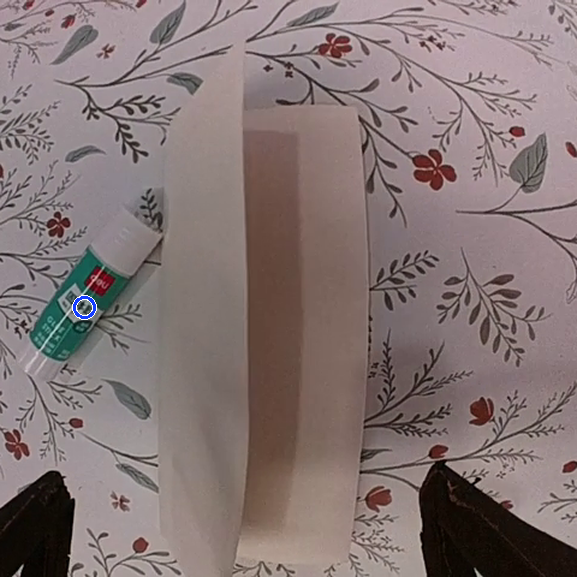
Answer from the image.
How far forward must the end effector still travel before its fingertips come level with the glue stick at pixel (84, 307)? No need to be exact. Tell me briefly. 0.08 m along the approach axis.
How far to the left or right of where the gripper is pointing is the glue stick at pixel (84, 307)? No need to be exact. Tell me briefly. Around 0.07 m to the left.
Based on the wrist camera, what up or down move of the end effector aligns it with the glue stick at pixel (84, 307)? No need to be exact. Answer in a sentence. Move 0.01 m up.
